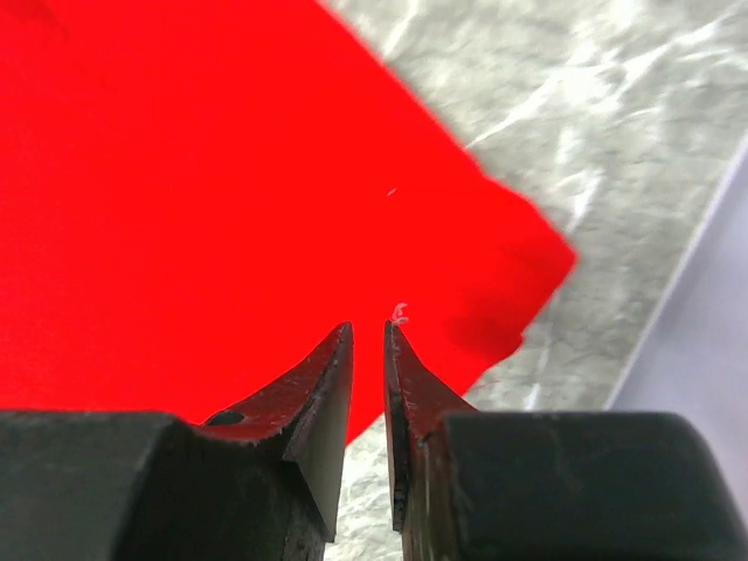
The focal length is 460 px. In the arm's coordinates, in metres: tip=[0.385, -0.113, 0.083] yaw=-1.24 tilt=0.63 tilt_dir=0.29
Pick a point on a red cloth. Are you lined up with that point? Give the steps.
Red cloth: pixel (227, 187)
Where the gripper would land if lowered straight down: (368, 282)
Gap right in the image ≈ -0.063 m
Gap up in the image ≈ 0.043 m
Image right, in the arm's axes = (cos(yaw), sin(yaw)) = (cos(-1.24), sin(-1.24)) = (0.325, -0.946)
Image up, in the arm's axes = (-sin(yaw), cos(yaw)) = (0.946, 0.325)
Move = gap right * image right + gap up * image up = -0.063 * (0.325, -0.946) + 0.043 * (0.946, 0.325) = (0.020, 0.074) m
Goal = tip + move = (0.385, -0.113) + (0.020, 0.074) = (0.405, -0.039) m
Distance to move = sqrt(0.020^2 + 0.074^2) = 0.077 m
Lined up (within 0.02 m)? 0.077 >= 0.02, so no
